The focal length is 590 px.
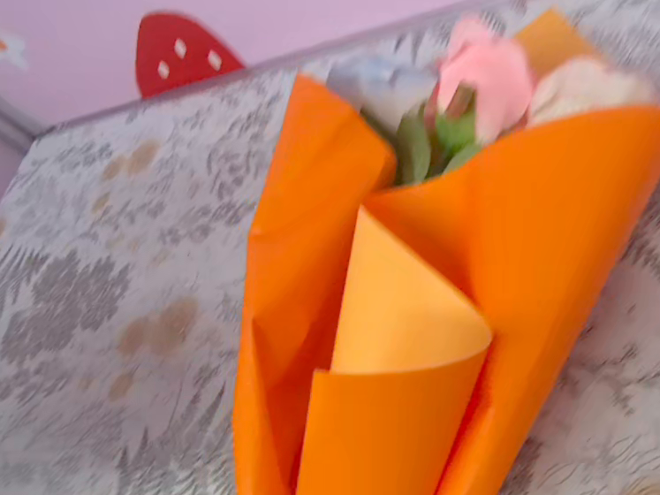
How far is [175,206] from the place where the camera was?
1.873 ft

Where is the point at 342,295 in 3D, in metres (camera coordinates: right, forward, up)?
(0.008, 0.279, -0.021)

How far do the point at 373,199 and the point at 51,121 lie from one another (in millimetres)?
686

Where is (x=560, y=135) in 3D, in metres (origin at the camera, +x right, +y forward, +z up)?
(0.094, 0.235, 0.043)

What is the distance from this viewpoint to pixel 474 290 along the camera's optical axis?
0.771 feet

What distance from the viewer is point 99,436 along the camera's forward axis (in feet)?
1.539

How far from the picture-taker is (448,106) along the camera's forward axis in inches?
11.96

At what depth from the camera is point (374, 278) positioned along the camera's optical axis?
0.826 feet

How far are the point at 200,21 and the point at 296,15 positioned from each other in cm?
10.1

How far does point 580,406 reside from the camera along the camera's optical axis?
255mm

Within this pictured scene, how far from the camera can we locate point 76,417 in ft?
1.633

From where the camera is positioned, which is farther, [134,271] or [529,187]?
[134,271]

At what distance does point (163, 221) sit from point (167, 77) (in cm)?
20.7

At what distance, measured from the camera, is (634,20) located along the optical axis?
357 millimetres

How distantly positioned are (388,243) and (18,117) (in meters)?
0.732

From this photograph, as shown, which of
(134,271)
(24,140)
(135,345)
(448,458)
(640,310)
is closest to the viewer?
(448,458)

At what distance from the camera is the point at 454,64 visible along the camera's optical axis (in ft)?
1.008

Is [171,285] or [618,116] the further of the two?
[171,285]

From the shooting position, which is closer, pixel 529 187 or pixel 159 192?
pixel 529 187

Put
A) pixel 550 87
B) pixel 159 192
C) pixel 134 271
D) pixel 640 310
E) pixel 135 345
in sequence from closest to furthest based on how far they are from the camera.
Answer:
1. pixel 640 310
2. pixel 550 87
3. pixel 135 345
4. pixel 134 271
5. pixel 159 192

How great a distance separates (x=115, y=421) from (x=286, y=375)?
0.246 metres

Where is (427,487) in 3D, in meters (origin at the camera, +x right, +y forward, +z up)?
(0.033, 0.194, -0.076)

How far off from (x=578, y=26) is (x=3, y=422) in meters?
0.522
